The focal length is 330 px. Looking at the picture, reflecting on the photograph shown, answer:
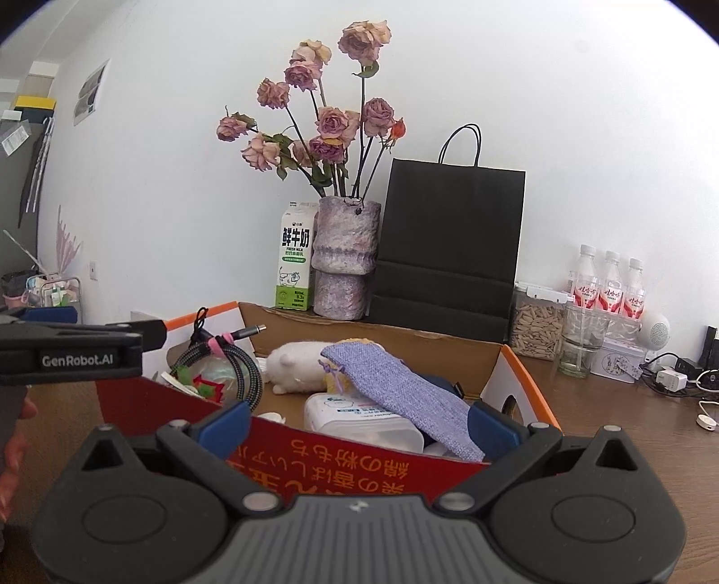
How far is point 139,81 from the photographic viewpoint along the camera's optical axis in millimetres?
914

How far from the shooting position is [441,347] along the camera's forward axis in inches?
14.15

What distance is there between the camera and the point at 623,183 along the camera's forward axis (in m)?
0.499

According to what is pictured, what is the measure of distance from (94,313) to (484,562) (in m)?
1.758

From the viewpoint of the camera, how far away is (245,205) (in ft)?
2.698

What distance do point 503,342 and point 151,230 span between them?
113.6 cm

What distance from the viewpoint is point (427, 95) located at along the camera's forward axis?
611 mm

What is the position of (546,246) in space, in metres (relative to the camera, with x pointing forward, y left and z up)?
(0.596, -0.380, 0.160)

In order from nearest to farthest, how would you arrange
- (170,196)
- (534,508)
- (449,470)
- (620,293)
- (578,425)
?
(534,508), (449,470), (578,425), (620,293), (170,196)

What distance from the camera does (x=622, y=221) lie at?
1.703 feet

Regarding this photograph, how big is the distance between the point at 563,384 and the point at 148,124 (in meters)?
1.494

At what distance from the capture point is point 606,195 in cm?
52.2

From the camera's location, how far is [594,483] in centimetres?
5.2

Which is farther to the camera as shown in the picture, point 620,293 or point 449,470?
point 620,293

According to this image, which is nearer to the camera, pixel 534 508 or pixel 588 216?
pixel 534 508

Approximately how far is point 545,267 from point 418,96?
47.1 centimetres

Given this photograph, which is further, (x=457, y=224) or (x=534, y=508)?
(x=457, y=224)

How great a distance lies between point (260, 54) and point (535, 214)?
0.887 metres

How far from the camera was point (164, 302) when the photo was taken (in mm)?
1006

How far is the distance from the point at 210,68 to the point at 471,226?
3.285 ft

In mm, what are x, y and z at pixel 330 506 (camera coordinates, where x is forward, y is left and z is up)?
(54, 5, -33)

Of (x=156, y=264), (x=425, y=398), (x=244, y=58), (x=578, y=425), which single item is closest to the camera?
(x=425, y=398)

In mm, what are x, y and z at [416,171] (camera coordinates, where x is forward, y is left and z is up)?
(568, -105, 284)
